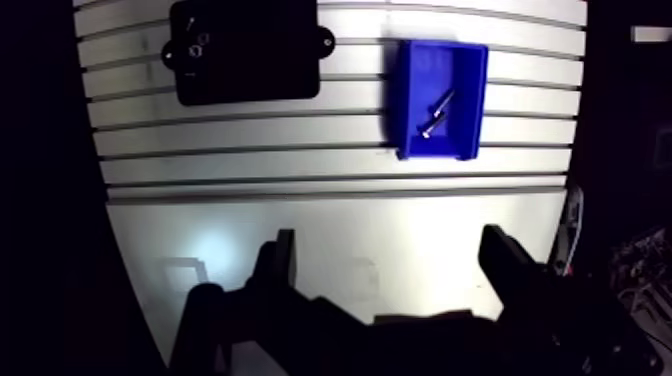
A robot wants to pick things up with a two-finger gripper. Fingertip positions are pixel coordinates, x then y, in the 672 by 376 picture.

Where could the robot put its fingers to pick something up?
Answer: [[455, 92], [490, 102]]

